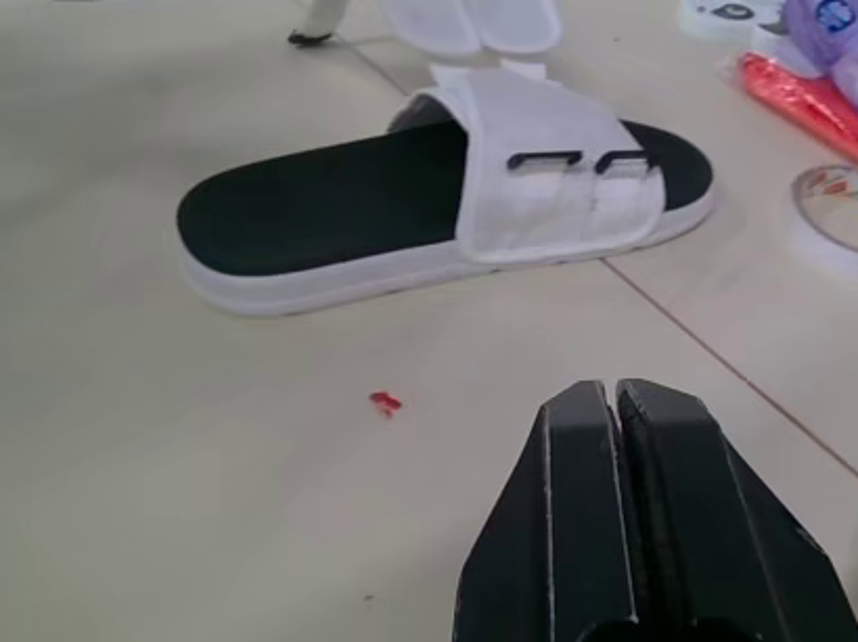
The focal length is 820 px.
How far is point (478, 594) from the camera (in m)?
0.066
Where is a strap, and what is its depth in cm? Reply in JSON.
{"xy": [561, 185], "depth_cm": 35.0}
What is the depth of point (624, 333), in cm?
36.0
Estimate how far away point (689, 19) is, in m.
0.595
